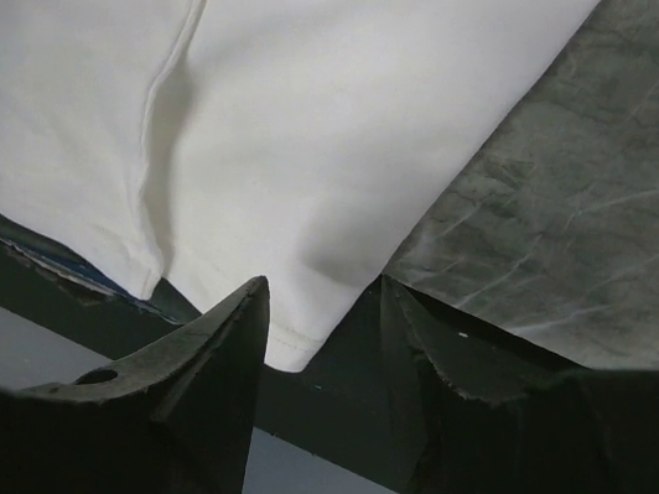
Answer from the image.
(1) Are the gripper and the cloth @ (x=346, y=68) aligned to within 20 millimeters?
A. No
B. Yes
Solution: A.
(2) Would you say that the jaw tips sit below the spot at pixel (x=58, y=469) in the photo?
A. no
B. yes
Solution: A.
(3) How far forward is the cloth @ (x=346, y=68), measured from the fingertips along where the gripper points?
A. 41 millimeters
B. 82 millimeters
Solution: A.
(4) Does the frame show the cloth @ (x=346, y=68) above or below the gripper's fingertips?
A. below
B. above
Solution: B.
